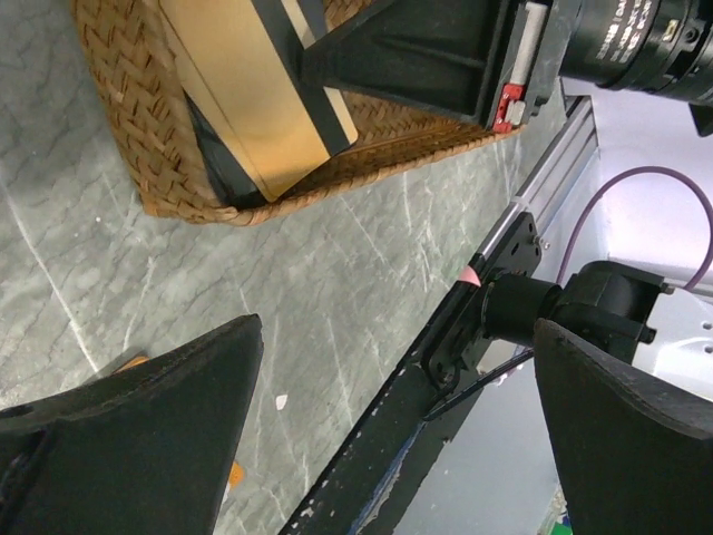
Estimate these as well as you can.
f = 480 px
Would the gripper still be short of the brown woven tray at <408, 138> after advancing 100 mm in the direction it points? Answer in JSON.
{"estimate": true}
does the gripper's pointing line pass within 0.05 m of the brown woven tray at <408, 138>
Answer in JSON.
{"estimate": false}
